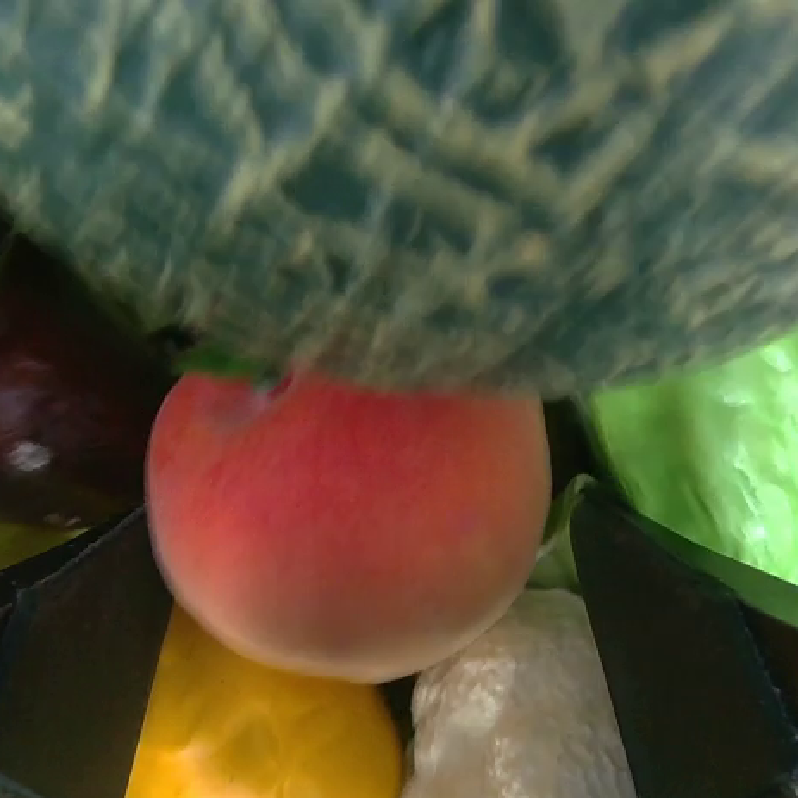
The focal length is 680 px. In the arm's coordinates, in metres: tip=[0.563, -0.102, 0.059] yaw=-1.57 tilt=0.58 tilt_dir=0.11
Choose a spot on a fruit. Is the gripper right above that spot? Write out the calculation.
Fruit: pixel (345, 529)
Where the gripper would land: (376, 508)
Gap right in the picture: about 0.000 m
Gap up in the picture: about 0.019 m, after correcting for the viewing angle (in raw pixels, the point is below the landing spot)
Picture right, in the arm's axes = (cos(yaw), sin(yaw)) = (cos(-1.57), sin(-1.57)) = (0.001, -1.000)
Picture up, in the arm's axes = (-sin(yaw), cos(yaw)) = (1.000, 0.001)
Move = gap right * picture right + gap up * picture up = 0.000 * (0.001, -1.000) + 0.019 * (1.000, 0.001) = (0.019, 0.000) m
Goal = tip + move = (0.563, -0.102) + (0.019, 0.000) = (0.582, -0.102) m
Length of the move = sqrt(0.019^2 + 0.000^2) = 0.019 m
Lined up (within 0.02 m)? 0.019 < 0.02, so yes
